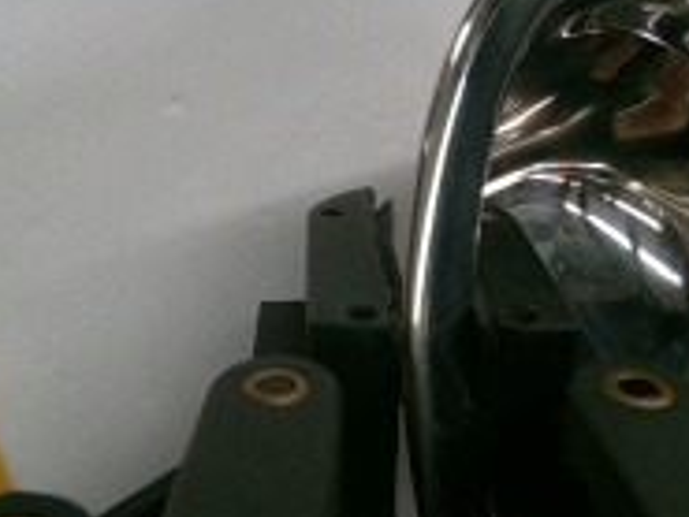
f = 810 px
Q: The point at column 664, row 225 — depth?
a) 77 millimeters
b) 166 millimeters
A: b)
Q: Which of the point at column 579, row 176 and the point at column 143, row 217 is at the front, depth-wise?
a) the point at column 143, row 217
b) the point at column 579, row 176
A: a)
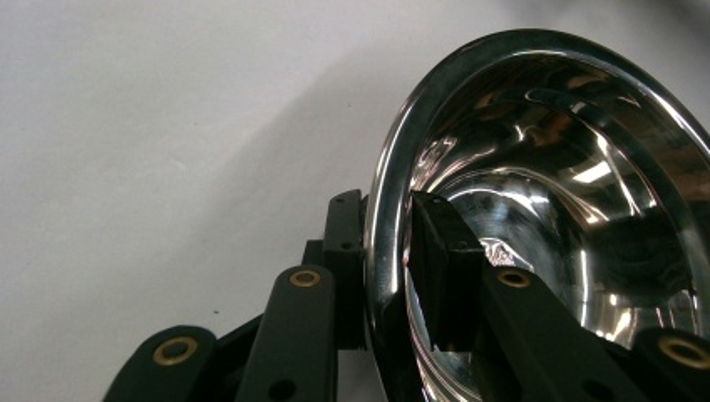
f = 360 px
Q: The shiny steel bowl at column 570, row 183 — depth?
a) 464 millimeters
b) 63 millimeters
c) 122 millimeters
d) 238 millimeters
A: c)
Q: Which of the point at column 663, row 298 and the point at column 493, row 54 is at the front, depth-wise?
a) the point at column 493, row 54
b) the point at column 663, row 298
A: a)
